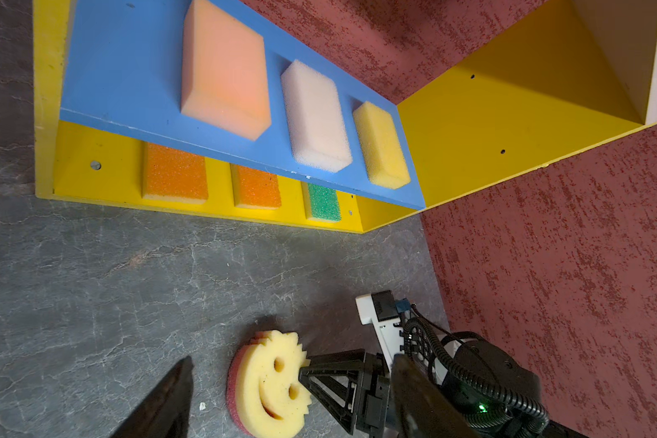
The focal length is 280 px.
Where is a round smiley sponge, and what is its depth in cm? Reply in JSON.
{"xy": [268, 401], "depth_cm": 31.0}
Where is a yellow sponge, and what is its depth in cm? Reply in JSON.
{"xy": [388, 172], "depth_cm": 37.6}
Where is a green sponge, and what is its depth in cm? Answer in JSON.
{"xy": [321, 205], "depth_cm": 48.4}
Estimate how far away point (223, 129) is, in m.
0.249
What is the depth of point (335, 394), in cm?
37.5
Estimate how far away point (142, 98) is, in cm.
21.1
